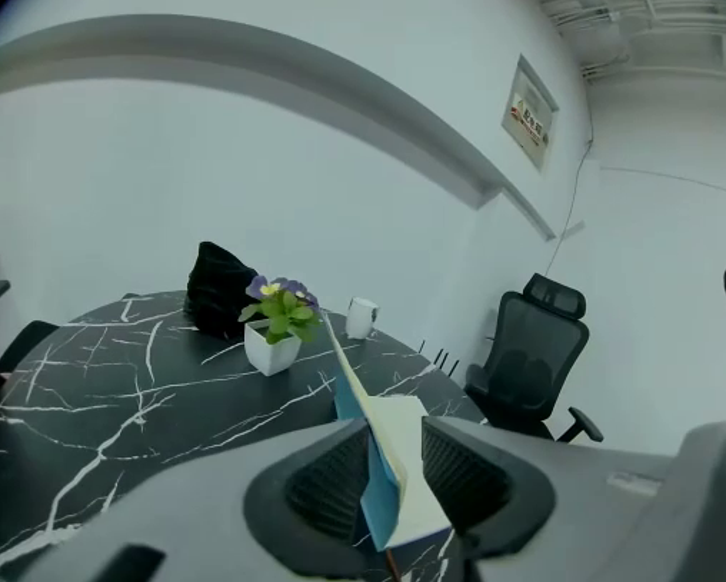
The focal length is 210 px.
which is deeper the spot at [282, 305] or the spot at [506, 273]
The spot at [506, 273].
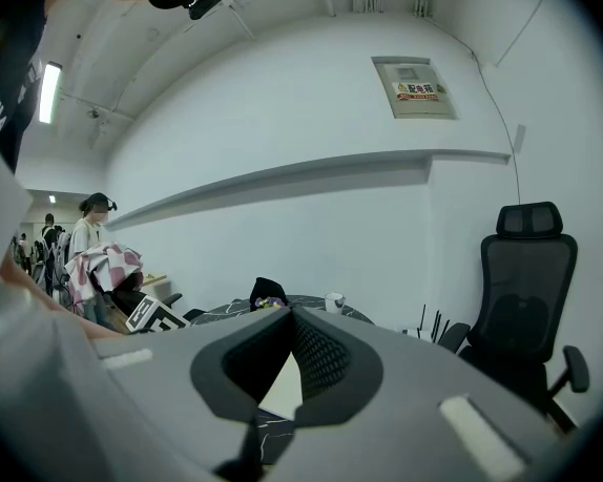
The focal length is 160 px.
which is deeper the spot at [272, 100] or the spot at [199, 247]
The spot at [199, 247].
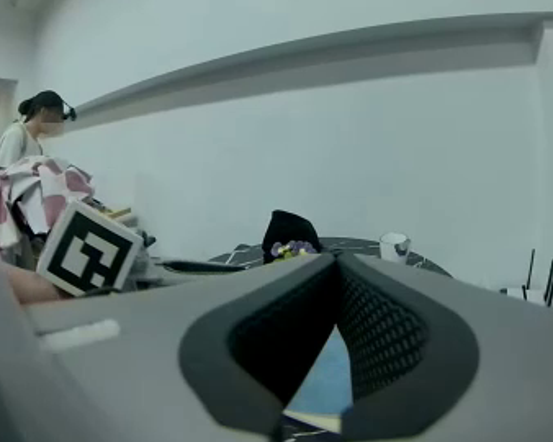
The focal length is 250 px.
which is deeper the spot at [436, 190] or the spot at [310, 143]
The spot at [310, 143].
